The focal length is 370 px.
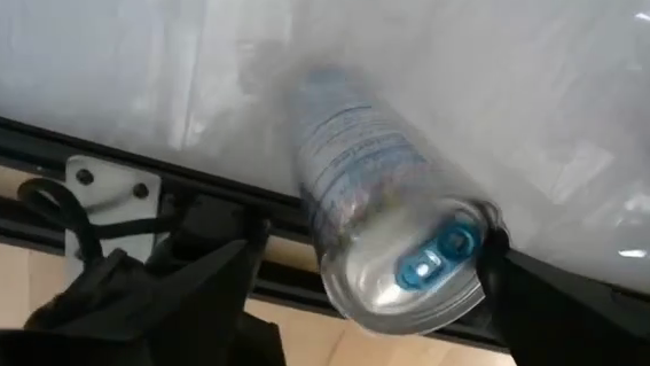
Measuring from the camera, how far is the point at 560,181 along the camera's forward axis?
0.776 ft

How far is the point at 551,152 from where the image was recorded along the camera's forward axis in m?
0.23

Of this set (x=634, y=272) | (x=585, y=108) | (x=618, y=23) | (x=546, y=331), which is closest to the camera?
(x=546, y=331)

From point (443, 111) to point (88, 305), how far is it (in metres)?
0.19

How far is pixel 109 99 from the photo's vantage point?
0.21m

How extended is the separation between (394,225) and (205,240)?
102mm

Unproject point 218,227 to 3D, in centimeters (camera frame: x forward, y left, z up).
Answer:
(17.8, 5.1, -2.2)

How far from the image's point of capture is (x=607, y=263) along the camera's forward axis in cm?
26.6

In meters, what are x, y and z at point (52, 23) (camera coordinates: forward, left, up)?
(0.196, 0.143, 0.083)

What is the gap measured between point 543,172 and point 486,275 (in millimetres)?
165

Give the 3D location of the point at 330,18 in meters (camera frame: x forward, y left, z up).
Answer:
(0.194, -0.003, 0.085)

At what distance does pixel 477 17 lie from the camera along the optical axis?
194mm

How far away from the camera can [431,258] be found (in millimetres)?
104

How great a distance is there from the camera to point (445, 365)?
0.991ft

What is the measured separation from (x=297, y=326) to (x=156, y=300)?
8.86 inches

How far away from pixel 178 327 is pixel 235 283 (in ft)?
0.09

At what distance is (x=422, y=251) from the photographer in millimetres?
104

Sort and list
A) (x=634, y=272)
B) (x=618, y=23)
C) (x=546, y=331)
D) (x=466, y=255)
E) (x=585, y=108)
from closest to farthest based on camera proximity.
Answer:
(x=546, y=331), (x=466, y=255), (x=618, y=23), (x=585, y=108), (x=634, y=272)

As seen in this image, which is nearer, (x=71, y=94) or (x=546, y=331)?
(x=546, y=331)

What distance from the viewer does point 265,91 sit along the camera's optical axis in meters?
0.21

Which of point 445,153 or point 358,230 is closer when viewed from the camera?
point 358,230

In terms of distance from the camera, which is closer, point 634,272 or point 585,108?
point 585,108

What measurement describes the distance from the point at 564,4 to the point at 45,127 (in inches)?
11.72
